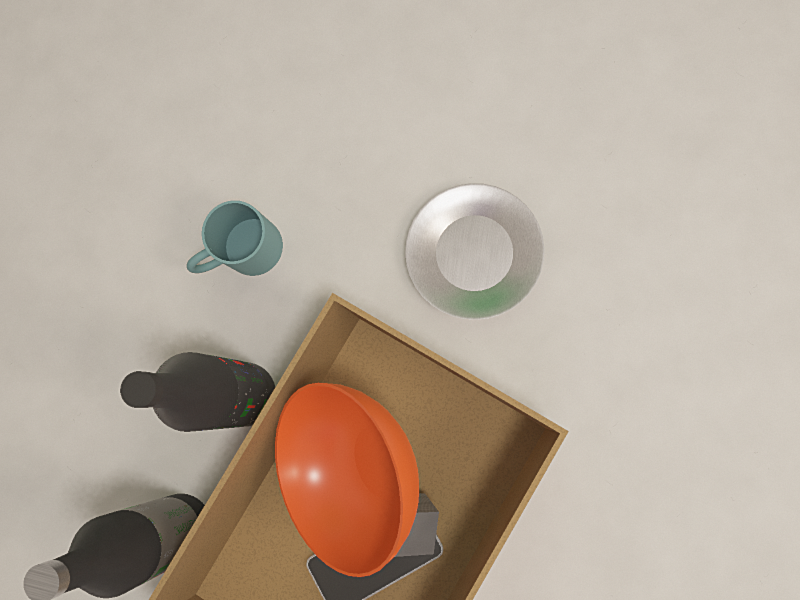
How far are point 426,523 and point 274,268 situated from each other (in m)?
0.35

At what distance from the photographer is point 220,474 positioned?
0.94 m

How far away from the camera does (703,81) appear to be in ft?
3.09

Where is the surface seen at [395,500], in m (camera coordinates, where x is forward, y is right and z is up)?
(0.784, -0.004, -0.197)

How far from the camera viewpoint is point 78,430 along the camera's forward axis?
96.1 centimetres

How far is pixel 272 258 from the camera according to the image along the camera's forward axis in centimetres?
94.0

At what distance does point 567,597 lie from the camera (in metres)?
0.88

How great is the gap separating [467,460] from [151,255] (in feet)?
1.49

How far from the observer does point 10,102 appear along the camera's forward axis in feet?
3.37

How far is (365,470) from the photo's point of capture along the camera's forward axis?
812 millimetres

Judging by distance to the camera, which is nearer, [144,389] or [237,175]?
[144,389]

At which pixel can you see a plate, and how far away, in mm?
[474, 251], 939 mm

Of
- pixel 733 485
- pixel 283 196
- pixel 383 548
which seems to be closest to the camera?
pixel 383 548

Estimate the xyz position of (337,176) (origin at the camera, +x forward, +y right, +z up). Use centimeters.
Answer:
(97.1, -7.6, 15.0)

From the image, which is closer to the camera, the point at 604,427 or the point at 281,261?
the point at 604,427

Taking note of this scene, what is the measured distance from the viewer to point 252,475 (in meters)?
0.86

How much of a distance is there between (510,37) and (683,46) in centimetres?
20.5

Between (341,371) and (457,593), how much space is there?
0.910 ft
